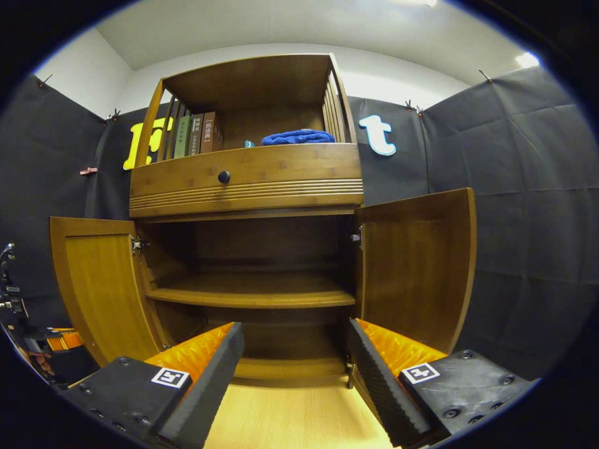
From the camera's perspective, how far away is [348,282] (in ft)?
1.826

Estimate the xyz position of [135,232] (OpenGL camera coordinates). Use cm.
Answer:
(-36.9, -2.0, -38.6)

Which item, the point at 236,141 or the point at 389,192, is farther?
the point at 389,192

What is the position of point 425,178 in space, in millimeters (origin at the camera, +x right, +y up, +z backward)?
(710, 292, -1041)

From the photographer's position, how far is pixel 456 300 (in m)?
0.154

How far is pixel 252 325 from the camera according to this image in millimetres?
807

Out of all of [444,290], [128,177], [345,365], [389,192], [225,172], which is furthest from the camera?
[389,192]

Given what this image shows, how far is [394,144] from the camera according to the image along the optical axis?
1022 millimetres

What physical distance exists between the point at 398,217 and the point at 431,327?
0.167 metres

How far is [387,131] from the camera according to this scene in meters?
1.015

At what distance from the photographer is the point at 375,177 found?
0.996 metres

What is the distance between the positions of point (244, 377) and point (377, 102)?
156.0 cm

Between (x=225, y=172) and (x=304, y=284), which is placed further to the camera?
(x=304, y=284)

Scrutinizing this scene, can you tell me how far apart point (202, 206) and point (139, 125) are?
31.27 inches

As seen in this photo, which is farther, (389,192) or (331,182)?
(389,192)

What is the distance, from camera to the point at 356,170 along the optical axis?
41.6 centimetres

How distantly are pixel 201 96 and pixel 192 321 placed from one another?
0.929 m

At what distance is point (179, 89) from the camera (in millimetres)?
499

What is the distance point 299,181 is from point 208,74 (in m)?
0.513

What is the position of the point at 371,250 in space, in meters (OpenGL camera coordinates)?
(0.130, -0.052, -0.371)

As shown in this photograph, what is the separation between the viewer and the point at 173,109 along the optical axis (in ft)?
1.891

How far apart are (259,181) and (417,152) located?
3.466 ft

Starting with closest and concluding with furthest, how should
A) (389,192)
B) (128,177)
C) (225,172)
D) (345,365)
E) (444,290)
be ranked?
(444,290), (225,172), (345,365), (128,177), (389,192)
